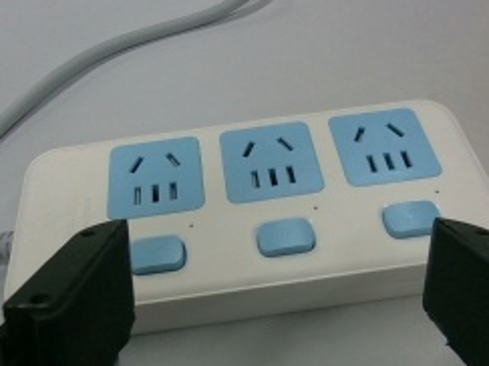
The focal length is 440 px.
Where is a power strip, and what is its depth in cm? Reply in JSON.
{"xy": [262, 210], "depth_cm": 14.9}
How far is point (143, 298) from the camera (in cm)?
13.6
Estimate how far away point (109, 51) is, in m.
0.247
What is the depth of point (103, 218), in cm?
15.2
